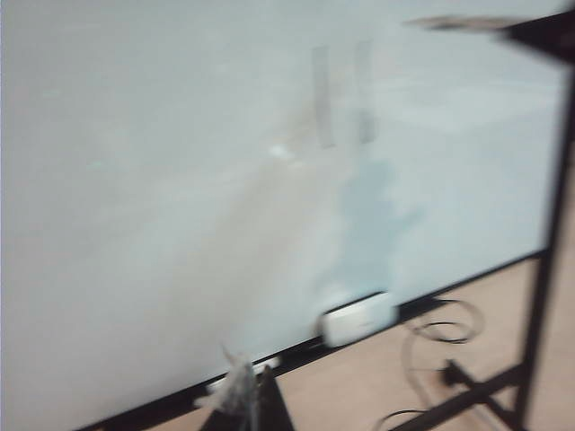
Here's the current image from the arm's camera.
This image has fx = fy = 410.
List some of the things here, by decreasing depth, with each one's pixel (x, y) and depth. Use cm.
thin cable: [428, 329], 161.3 cm
white glass board: [183, 180], 49.6 cm
black metal stand: [552, 35], 35.0 cm

